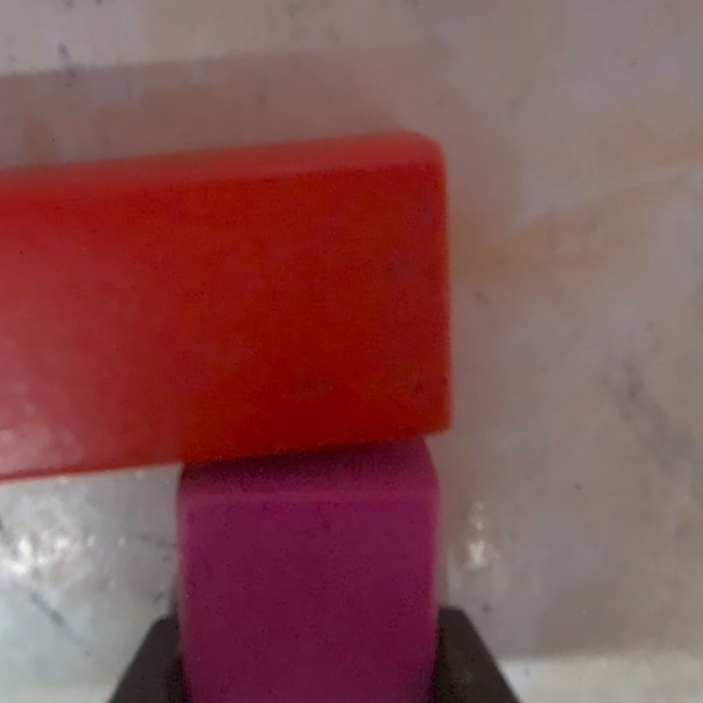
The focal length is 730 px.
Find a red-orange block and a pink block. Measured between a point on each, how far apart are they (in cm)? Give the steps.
Red-orange block: at (198, 306), depth ≈ 7.4 cm
Pink block: at (306, 534), depth ≈ 7.8 cm
Gap in the image plane ≈ 2.5 cm
Depth gap = 7.8 − 7.4 = 0.4 cm
Total distance = √(gap in the image plane² + depth gap²) = √(2.5² + 0.4²) = 2.5 cm
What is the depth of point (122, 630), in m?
0.10
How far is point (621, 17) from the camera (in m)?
0.08
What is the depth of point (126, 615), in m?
0.10
